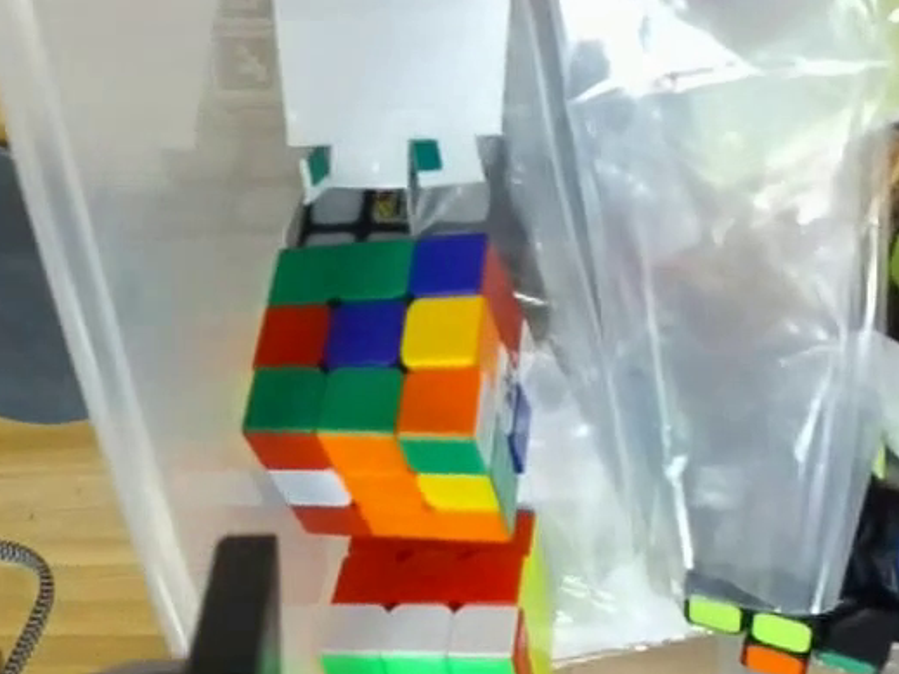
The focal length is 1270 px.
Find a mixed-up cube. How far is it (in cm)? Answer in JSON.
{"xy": [388, 420], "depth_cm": 28.3}
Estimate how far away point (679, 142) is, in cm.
31.0
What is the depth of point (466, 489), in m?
0.30
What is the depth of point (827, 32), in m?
0.29
